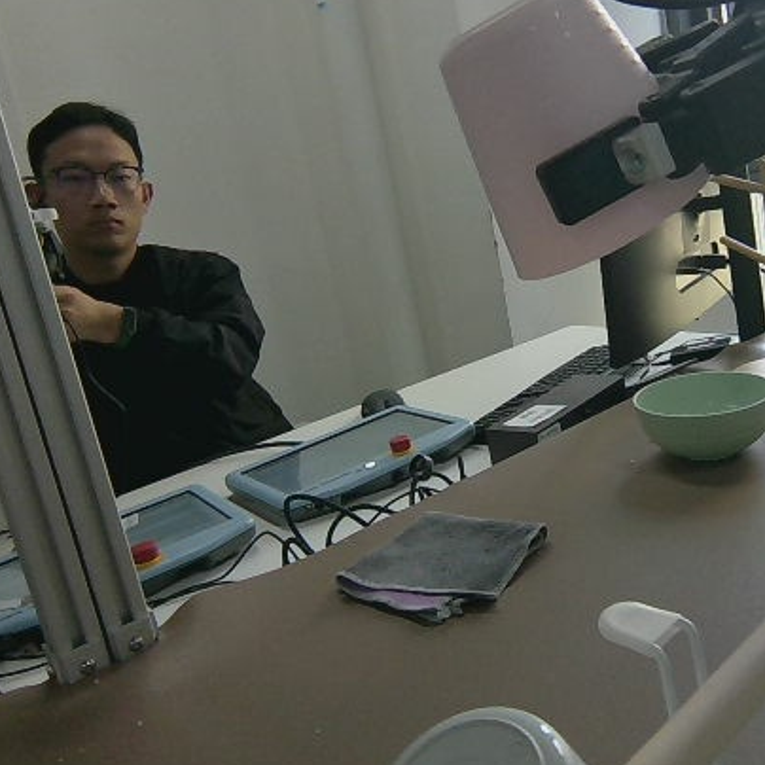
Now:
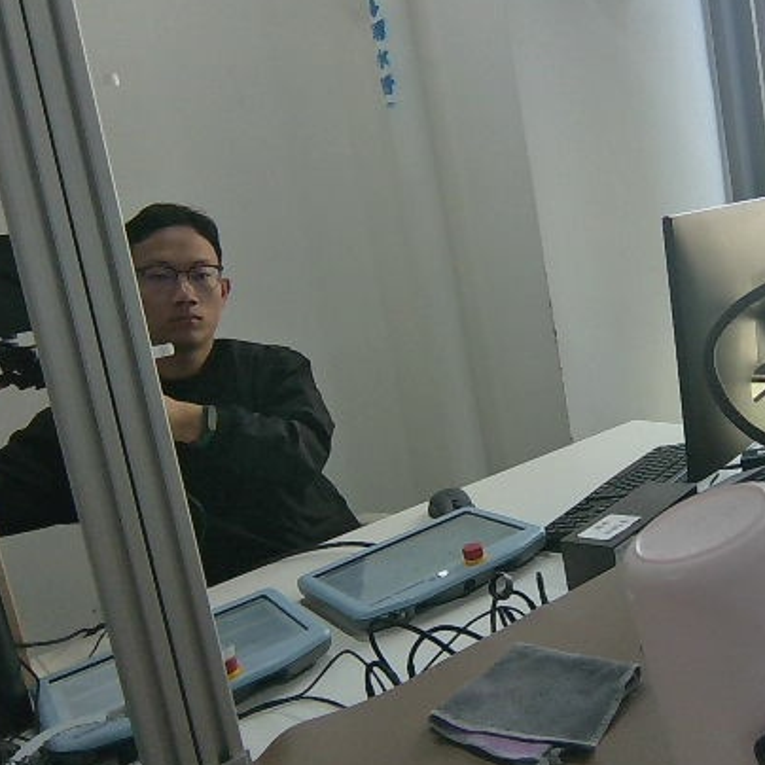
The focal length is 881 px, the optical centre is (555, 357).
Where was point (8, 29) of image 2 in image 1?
out of view
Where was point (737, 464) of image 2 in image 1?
[667, 360]
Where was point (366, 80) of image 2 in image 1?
out of view
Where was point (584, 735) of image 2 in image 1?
[486, 587]
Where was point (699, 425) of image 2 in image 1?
[622, 316]
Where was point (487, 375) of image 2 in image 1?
[428, 287]
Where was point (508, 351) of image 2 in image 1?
[448, 262]
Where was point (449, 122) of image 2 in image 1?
[382, 23]
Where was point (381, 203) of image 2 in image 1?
[315, 110]
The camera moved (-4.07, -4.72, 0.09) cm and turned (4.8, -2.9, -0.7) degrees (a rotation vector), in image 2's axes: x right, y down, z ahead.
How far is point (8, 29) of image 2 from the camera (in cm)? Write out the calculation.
Same point in image 1: out of view, so can't triangulate
Estimated depth ~ 53.3 cm
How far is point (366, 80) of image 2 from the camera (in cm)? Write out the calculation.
Same point in image 1: out of view, so can't triangulate
Estimated depth ~ 272.7 cm
